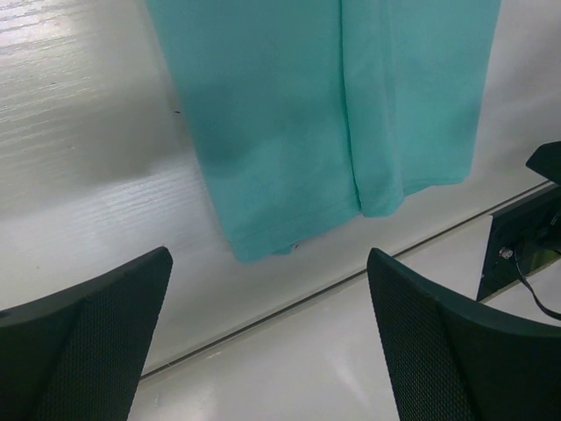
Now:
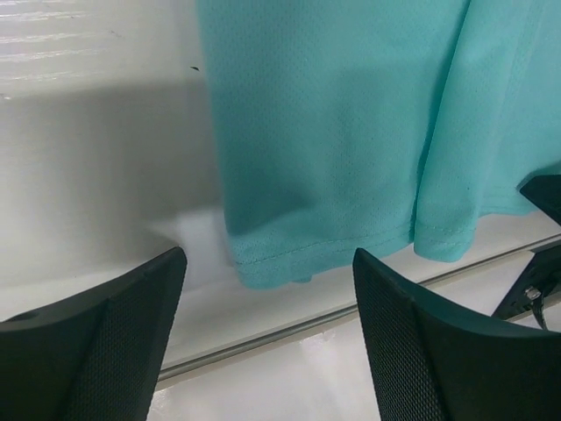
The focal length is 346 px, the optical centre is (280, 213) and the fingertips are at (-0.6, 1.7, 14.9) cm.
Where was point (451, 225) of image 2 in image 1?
[380, 187]
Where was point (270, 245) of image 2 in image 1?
[251, 225]
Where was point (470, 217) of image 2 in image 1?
[391, 178]
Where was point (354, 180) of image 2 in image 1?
[300, 168]
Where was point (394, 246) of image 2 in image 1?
[347, 214]
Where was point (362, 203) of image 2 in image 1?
[311, 185]
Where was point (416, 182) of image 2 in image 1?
[350, 164]
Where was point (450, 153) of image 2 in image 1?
[362, 136]
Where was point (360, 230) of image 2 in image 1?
[315, 206]
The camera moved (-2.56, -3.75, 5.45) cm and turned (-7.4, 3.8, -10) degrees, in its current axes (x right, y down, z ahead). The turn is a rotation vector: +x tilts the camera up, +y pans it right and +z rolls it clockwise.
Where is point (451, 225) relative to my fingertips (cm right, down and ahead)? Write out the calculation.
Same point in image 1: (380, 187)
Lens distortion: small
Without the rotation = (380, 187) rotated by (7.4, -3.8, 10) degrees = (364, 158)
Shift in x = 364 - 451 = -87 px
Pixels from centre = 364 - 280 = 84 px
Depth = (focal length × move right - pixels from centre × move ahead) / shift = (346 × (-2.56) - 84 × 5.45) / (-87) = (-885.76 - 457.8) / (-87) = -1343.56 / (-87) = 15.4 cm
Right of the camera = (x - centre x) × depth / focal length = (451 - 280) × 15.4 / 346 = 7.6 cm
Down from the camera = (y - centre y) × depth / focal length = (225 - 213) × 15.4 / 346 = 0.5 cm
Offset = (right, down, depth) - fingertips = (7.6, 0.5, 15.4) - (-0.6, 1.7, 14.9) = (8.2, -1.2, 0.5) cm
Would closing now pinch that exact spot? no
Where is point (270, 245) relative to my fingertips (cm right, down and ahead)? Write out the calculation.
Same point in image 1: (251, 225)
Lens distortion: small
Without the rotation = (251, 225) rotated by (7.4, -3.8, 10) degrees = (230, 173)
Shift in y = 173 - 245 = -72 px
Pixels from centre = 173 - 213 = -40 px
Depth = (focal length × move down - pixels from centre × move ahead) / shift = (346 × (-3.75) - (-40) × 5.45) / (-72) = (-1297.5 - (-218)) / (-72) = -1079.5 / (-72) = 15.0 cm
Right of the camera = (x - centre x) × depth / focal length = (270 - 280) × 15.0 / 346 = -0.4 cm
Down from the camera = (y - centre y) × depth / focal length = (245 - 213) × 15.0 / 346 = 1.4 cm
Offset = (right, down, depth) - fingertips = (-0.4, 1.4, 15.0) - (-0.6, 1.7, 14.9) = (0.2, -0.3, 0.1) cm
Would closing now pinch that exact spot? yes
